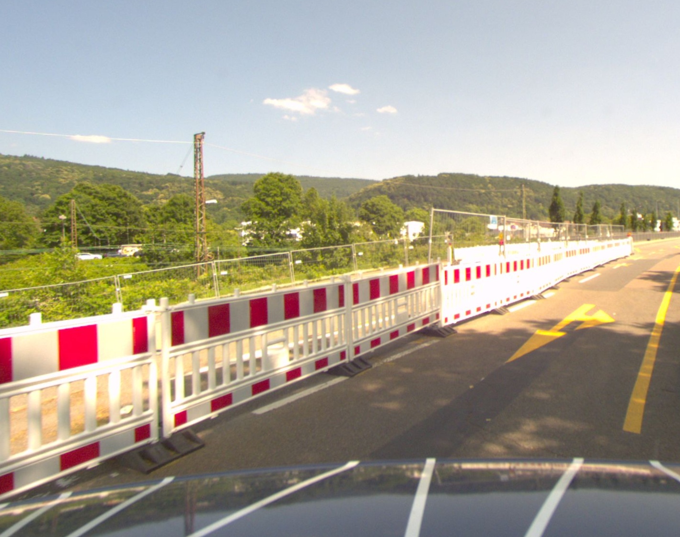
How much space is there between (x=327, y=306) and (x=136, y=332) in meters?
14.9

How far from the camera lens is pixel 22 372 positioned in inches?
114

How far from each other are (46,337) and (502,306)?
18.5m

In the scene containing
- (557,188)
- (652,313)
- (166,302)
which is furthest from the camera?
(557,188)

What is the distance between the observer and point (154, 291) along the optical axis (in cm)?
2387

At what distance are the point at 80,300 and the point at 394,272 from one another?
15.1 metres

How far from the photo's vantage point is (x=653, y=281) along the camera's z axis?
487 inches

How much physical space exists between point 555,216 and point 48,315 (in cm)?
3583

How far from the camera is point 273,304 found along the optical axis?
20.1m

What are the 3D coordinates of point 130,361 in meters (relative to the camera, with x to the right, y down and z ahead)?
(-1.31, 0.60, 3.30)

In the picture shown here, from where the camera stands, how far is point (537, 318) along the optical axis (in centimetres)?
806

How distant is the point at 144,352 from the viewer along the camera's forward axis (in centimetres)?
360

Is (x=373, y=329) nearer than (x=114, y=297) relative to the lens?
Yes

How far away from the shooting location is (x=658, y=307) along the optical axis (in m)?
8.46

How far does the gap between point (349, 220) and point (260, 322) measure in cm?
2545

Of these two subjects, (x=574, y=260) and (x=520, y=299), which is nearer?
(x=520, y=299)

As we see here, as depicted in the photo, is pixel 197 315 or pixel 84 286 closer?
pixel 197 315

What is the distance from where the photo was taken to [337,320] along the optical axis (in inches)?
195

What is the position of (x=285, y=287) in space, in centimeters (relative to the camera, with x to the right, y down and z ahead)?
(-264, 97, 2554)

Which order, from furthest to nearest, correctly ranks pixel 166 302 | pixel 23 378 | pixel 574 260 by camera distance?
pixel 166 302
pixel 574 260
pixel 23 378

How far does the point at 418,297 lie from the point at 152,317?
690 inches

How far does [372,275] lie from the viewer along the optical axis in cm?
2637

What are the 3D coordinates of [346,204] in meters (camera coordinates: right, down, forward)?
(0.76, -4.22, 29.02)
